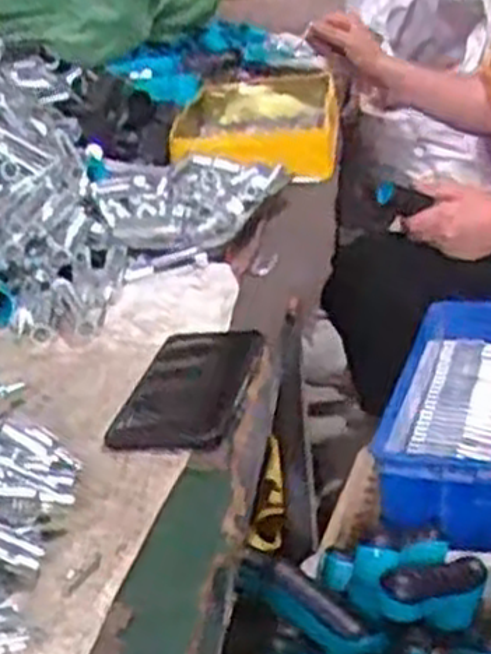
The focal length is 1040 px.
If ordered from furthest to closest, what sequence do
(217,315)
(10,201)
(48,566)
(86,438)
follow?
(10,201) → (217,315) → (86,438) → (48,566)

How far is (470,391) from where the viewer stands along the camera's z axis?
1.202 m

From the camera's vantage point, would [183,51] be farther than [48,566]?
Yes

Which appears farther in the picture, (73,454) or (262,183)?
(262,183)

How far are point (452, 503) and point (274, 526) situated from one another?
0.233m

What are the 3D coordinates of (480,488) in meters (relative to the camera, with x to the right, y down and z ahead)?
(0.215, 0.149, 0.954)

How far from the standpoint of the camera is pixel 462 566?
0.833 metres

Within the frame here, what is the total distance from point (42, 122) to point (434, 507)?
596 millimetres

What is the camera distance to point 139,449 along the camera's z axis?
0.655 metres

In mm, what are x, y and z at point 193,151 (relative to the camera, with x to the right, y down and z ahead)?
(-59, -197, 1180)

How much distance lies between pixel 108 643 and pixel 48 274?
0.526 meters

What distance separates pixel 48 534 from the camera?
55.8cm

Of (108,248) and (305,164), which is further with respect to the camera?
(305,164)

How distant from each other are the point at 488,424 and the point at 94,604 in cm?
73.8

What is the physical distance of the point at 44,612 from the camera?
50.2cm

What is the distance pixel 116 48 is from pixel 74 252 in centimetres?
93.8

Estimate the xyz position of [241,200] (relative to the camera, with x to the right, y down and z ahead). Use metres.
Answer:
(-0.005, -0.126, 1.046)

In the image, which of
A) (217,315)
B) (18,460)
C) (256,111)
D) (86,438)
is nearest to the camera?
(18,460)

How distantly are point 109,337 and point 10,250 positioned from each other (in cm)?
15.6

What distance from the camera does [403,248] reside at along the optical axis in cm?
130.5

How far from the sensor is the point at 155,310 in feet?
2.863

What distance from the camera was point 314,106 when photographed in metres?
1.561

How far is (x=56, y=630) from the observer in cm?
48.5
